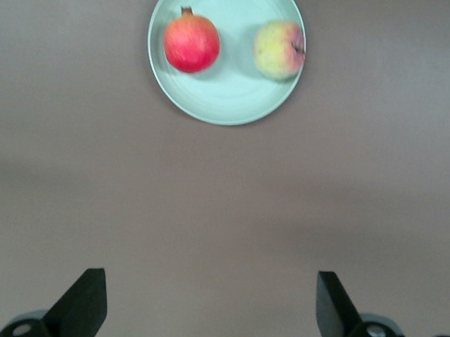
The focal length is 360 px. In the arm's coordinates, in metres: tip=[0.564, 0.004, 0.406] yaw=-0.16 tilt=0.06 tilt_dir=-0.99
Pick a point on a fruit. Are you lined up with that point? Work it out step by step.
Fruit: pixel (191, 36)
Where the gripper would land: (218, 146)
Gap right in the picture ≈ -0.032 m
Gap up in the picture ≈ 0.157 m
Picture right, in the arm's axes = (cos(yaw), sin(yaw)) = (cos(-0.16), sin(-0.16)) = (0.987, -0.159)
Picture up, in the arm's axes = (-sin(yaw), cos(yaw)) = (0.159, 0.987)
Move = gap right × picture right + gap up × picture up = -0.032 × (0.987, -0.159) + 0.157 × (0.159, 0.987) = (-0.007, 0.160) m
New position = tip + move = (0.564, 0.004) + (-0.007, 0.160) = (0.557, 0.164) m
Length of the move = √((-0.007)² + 0.160²) = 0.160 m
Lined up (within 0.02 m)? 0.160 ≥ 0.02, so no
